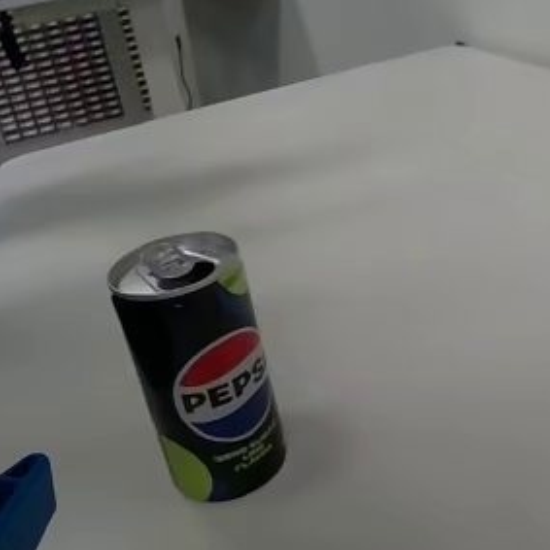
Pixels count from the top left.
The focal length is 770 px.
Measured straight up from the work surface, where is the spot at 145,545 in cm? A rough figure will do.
0
